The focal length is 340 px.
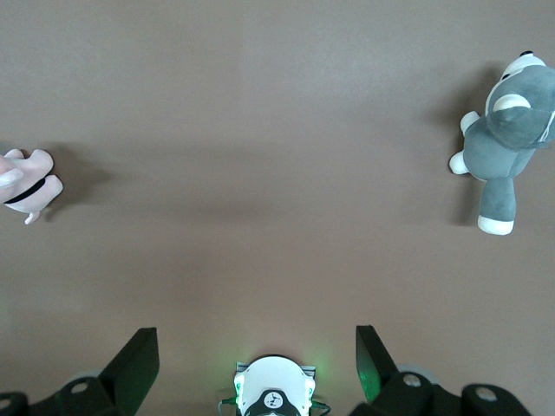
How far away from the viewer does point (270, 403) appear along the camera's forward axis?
66.0 cm

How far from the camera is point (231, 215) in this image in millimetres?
665

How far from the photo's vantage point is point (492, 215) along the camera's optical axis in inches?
21.76

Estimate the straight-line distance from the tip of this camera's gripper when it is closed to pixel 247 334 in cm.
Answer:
63.1

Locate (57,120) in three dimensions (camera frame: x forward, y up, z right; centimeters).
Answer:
(61.6, 16.6, -41.2)

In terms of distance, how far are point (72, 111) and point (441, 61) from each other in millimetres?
663

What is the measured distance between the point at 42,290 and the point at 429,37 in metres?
0.921

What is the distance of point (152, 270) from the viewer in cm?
70.9

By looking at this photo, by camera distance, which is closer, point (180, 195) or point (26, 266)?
point (180, 195)

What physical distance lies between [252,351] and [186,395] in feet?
0.712

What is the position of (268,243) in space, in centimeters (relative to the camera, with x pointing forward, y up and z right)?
(68.2, -7.0, -2.3)

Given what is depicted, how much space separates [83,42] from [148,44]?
0.372 ft

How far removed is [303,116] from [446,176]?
0.954ft

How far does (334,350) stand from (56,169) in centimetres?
69.3

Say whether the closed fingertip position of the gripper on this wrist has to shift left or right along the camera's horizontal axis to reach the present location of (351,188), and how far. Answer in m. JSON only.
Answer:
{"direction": "right", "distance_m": 0.148}

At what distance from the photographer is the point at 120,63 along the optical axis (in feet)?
1.915

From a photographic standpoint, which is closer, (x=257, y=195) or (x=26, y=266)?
(x=257, y=195)

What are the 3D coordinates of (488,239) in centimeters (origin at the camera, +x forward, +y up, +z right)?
(66.5, -6.0, 41.7)

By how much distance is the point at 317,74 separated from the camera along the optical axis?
581 millimetres

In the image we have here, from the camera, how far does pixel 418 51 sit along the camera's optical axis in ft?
1.852

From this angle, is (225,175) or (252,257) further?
(252,257)

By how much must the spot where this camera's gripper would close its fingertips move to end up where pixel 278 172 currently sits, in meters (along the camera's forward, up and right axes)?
(0.473, 0.129, 0.009)

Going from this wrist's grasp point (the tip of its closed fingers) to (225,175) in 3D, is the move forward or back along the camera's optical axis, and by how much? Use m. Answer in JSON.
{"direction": "forward", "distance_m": 0.477}

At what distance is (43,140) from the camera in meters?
0.629

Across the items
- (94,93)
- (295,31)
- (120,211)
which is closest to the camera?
(295,31)

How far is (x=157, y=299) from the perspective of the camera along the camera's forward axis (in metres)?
0.731

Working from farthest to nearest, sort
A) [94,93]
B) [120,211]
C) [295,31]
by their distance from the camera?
1. [120,211]
2. [94,93]
3. [295,31]
